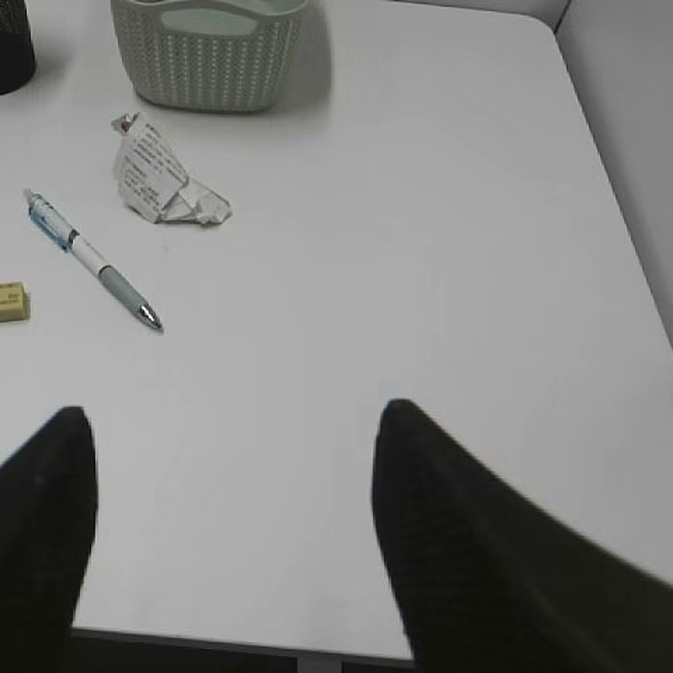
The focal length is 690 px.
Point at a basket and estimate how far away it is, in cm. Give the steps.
Location: (195, 55)
Edges: (122, 56), (295, 56)
Size in pixels = 295 - 122 = 173 px
Physical size ≈ 12.6 cm
Distance = focal length · physical size / size in pixels = 690 · 12.6 / 173 = 50.3 cm
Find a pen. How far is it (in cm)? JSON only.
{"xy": [58, 230], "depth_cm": 44.3}
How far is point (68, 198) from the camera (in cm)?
47.0
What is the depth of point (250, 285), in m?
0.43
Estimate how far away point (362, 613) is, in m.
0.32
